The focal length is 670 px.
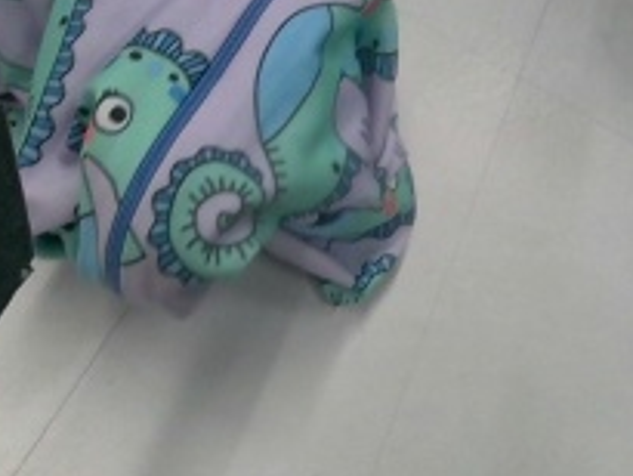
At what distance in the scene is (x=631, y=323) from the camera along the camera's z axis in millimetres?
264

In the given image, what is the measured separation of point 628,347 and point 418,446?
99 millimetres

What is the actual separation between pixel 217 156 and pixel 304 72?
0.098 feet

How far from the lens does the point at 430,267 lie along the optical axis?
0.250 metres

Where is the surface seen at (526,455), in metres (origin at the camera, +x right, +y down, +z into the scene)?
(0.069, 0.071, 0.226)

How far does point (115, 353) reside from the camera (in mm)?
204

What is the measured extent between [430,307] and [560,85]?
0.146 m

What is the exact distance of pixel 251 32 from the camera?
156 mm

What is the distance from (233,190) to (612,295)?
0.184 meters

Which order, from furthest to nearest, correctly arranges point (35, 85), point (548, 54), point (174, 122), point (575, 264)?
point (548, 54) → point (575, 264) → point (35, 85) → point (174, 122)

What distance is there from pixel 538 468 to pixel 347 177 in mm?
125

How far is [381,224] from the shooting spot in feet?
0.729

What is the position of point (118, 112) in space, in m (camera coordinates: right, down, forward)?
(-0.045, -0.028, 0.149)

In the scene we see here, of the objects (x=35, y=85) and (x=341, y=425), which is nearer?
(x=35, y=85)

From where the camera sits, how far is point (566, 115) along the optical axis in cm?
30.9

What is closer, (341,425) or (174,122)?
(174,122)

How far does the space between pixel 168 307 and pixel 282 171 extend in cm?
4.1

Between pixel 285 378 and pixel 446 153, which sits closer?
pixel 285 378

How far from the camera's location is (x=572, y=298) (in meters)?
0.262

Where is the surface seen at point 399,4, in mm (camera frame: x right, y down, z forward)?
(40, -112, 313)

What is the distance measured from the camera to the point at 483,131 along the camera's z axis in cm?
28.9

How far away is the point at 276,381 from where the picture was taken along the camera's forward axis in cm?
21.4

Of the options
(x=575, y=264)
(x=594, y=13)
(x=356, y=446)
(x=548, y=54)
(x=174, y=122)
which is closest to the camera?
(x=174, y=122)
